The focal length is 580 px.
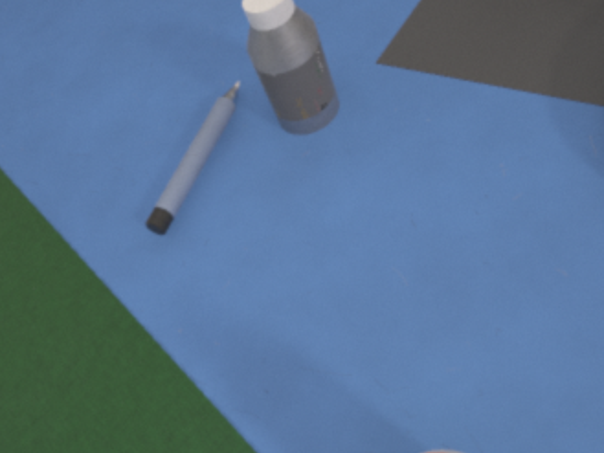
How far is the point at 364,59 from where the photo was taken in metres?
0.461

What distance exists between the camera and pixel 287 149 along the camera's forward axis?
0.431m

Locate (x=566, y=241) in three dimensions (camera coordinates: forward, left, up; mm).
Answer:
(330, -144, -9)

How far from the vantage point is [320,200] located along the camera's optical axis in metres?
0.395

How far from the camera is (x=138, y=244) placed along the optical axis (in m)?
0.421

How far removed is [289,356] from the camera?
33.6 centimetres

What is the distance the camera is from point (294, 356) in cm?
33.5

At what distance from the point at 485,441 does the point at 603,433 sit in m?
0.051

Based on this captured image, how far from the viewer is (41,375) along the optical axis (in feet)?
5.035

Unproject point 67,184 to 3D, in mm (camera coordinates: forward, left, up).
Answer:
(484, 199, 35)

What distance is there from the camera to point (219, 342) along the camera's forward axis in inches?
13.96

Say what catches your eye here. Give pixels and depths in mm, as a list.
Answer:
- marker (191, 164): 431 mm
